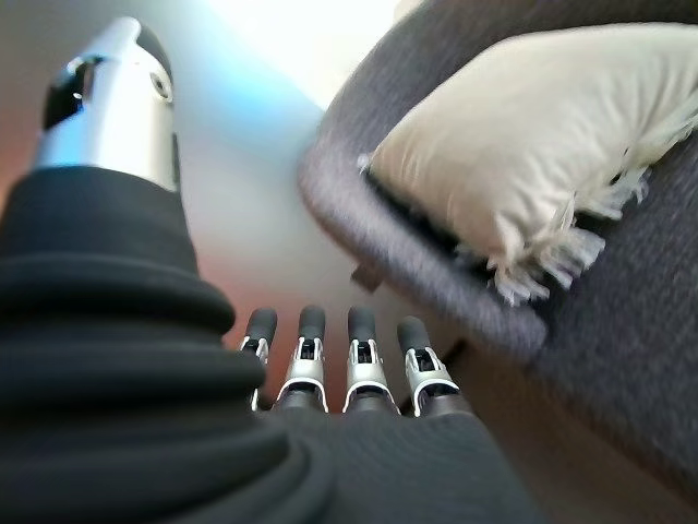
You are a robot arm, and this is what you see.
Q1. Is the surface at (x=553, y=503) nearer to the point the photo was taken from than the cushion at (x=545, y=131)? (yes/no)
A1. No.

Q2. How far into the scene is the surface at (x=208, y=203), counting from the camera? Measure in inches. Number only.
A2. 34.8

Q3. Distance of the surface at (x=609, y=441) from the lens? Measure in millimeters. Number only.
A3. 363

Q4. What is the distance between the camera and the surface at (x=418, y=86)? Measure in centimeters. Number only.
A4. 78.2

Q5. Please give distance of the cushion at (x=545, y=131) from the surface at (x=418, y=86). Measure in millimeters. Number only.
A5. 413

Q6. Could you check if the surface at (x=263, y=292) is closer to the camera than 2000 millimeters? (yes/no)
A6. Yes.

